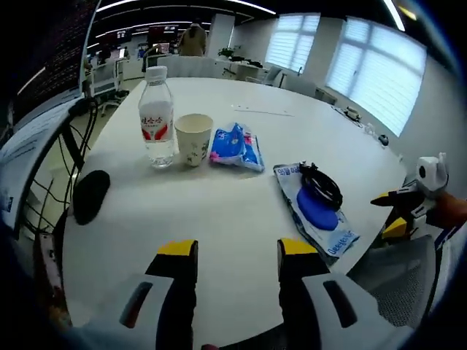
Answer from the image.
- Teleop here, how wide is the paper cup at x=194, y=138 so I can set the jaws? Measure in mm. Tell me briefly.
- The paper cup at x=194, y=138 is approximately 52 millimeters in width.
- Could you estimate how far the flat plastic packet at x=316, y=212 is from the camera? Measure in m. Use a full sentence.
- From the viewpoint of this photo, the flat plastic packet at x=316, y=212 is 0.245 meters away.
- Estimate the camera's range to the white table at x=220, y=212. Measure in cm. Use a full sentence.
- From the lens, the white table at x=220, y=212 is about 22.4 centimeters away.
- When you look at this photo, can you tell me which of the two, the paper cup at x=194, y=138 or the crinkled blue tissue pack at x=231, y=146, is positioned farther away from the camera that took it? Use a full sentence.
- Of the paper cup at x=194, y=138 and the crinkled blue tissue pack at x=231, y=146, the more remote from the camera is the crinkled blue tissue pack.
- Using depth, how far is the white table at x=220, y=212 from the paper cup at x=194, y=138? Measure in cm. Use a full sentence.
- The Euclidean distance from the white table at x=220, y=212 to the paper cup at x=194, y=138 measures 11.9 centimeters.
